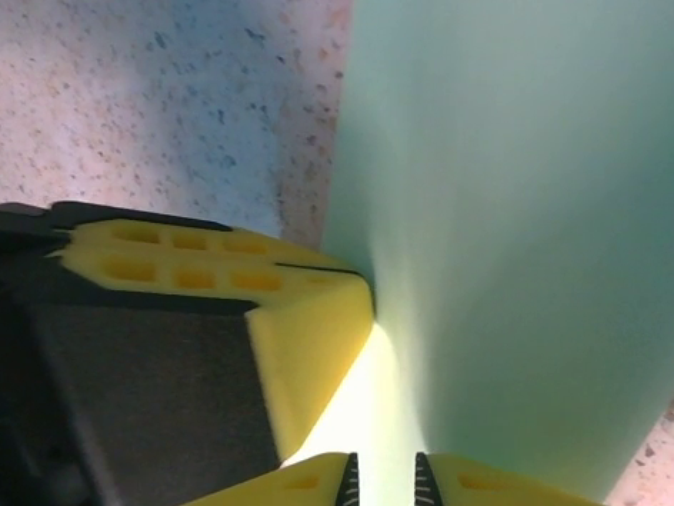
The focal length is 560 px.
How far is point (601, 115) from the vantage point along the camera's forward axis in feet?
0.28

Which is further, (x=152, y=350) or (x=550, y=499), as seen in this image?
(x=152, y=350)

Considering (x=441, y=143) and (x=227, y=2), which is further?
(x=227, y=2)

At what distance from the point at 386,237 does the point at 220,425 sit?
52mm

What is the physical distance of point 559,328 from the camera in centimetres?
10.1

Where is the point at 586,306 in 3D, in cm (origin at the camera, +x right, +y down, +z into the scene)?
(4.4, 0.9, 9.6)

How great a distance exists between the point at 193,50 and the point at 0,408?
0.10m

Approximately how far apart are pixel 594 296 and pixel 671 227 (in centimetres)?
1.8

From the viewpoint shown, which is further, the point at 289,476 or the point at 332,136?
the point at 332,136

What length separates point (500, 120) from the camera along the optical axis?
96mm

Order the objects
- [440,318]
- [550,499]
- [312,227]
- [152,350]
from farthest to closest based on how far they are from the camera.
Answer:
[312,227] > [440,318] > [152,350] > [550,499]

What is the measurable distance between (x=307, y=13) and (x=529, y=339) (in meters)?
0.08

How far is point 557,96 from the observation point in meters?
0.09

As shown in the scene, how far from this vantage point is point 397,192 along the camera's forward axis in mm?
118

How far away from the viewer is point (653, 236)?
3.32 inches

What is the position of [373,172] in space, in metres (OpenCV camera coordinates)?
(0.008, -0.017, 0.121)

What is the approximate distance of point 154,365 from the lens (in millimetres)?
94

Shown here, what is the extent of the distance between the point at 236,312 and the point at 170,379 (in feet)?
0.05

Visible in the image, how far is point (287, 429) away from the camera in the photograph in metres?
0.11

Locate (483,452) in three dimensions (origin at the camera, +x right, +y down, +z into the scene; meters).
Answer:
(0.033, 0.046, 0.124)

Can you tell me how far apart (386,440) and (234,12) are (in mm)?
114

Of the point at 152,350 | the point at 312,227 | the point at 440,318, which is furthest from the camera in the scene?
the point at 312,227

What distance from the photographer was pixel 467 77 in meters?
0.10
